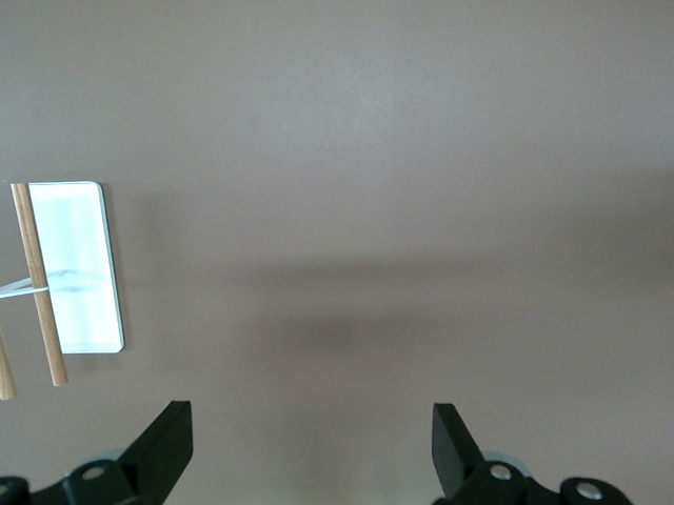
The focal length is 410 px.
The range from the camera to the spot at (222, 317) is 57 cm.
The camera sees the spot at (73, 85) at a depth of 51 cm.
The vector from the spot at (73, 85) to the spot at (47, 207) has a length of 16 cm.
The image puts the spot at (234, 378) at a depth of 58 cm.
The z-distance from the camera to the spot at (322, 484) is 62 cm.
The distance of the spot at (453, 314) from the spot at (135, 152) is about 47 cm.
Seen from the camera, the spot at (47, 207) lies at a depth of 53 cm.
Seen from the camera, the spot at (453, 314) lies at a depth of 55 cm.
